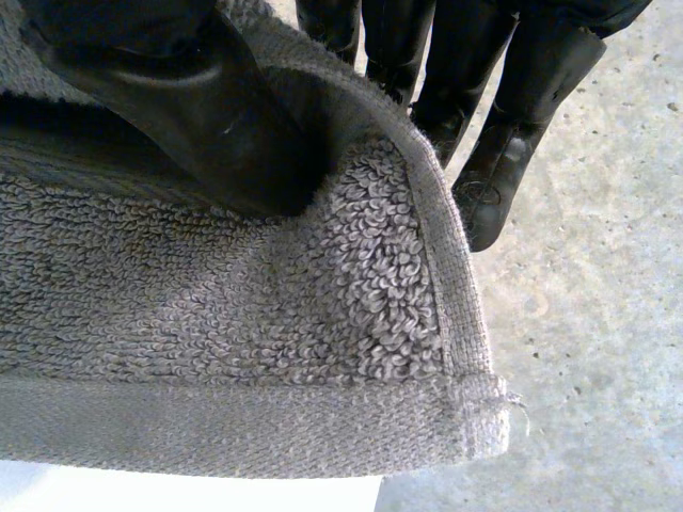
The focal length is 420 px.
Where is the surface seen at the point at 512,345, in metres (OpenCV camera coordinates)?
(0.244, 0.129, 0.583)

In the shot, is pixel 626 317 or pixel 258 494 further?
pixel 626 317

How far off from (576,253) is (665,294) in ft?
0.371

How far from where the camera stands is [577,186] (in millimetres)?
507

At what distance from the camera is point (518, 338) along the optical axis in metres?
0.579

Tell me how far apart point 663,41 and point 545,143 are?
148 mm

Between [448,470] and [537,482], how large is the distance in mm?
130

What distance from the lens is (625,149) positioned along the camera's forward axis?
0.483 meters

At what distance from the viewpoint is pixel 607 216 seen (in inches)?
19.93

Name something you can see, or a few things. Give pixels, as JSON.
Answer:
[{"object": "towel", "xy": [266, 319]}]

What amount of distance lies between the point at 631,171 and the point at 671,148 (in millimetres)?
44

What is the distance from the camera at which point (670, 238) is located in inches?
19.38

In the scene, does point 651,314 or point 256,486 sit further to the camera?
point 651,314

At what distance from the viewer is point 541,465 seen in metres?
0.619

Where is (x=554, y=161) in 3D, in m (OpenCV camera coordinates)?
(0.263, -0.111, 0.508)

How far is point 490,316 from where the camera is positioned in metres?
0.582

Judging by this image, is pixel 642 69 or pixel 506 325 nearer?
pixel 642 69

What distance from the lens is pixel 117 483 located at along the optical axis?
8.57 inches
